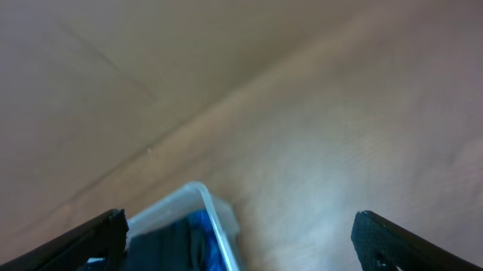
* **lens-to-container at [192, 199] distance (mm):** 441
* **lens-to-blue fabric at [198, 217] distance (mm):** 427
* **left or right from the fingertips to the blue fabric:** left
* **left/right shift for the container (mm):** left by 87
